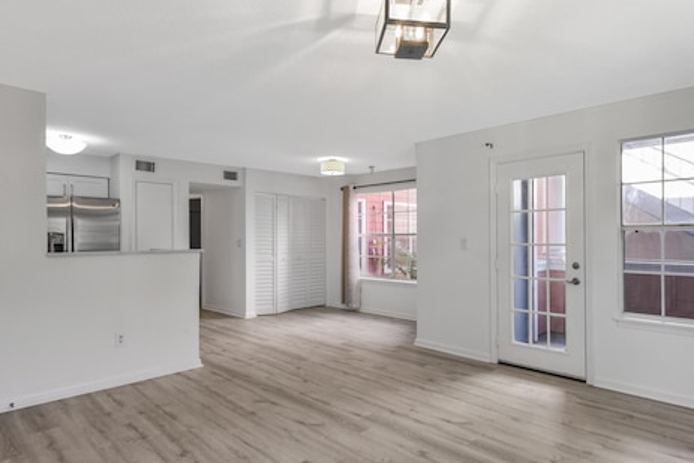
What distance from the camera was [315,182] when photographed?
7.84 meters

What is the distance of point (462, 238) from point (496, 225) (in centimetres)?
43

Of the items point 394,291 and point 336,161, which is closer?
point 336,161

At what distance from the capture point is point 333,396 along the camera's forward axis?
3436 mm

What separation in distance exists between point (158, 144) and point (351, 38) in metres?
3.65

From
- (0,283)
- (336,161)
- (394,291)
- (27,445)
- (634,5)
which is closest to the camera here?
(634,5)

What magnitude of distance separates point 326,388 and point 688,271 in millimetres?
3122

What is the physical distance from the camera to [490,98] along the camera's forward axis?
3.47 m

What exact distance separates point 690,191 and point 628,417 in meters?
1.84

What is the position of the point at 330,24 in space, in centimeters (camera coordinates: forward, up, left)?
(234, 113, 9)

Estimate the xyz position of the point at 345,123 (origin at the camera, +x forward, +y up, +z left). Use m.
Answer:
(4.26, 1.08, 0.01)

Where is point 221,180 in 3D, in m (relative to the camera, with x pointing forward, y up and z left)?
(6.79, 0.80, 2.00)

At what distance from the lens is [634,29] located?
7.65ft

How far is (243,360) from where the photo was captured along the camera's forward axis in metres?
4.49

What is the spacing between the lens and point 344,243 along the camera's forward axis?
306 inches

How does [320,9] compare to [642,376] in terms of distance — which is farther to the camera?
[642,376]

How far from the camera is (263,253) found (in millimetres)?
7153

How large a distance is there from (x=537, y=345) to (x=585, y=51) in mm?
2676

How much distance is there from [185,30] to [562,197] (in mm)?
3387

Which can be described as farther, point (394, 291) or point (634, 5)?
point (394, 291)

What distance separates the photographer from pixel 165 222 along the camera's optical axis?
6.30 metres

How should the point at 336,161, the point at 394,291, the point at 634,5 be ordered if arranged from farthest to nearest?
the point at 394,291 > the point at 336,161 > the point at 634,5

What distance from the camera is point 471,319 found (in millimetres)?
4472
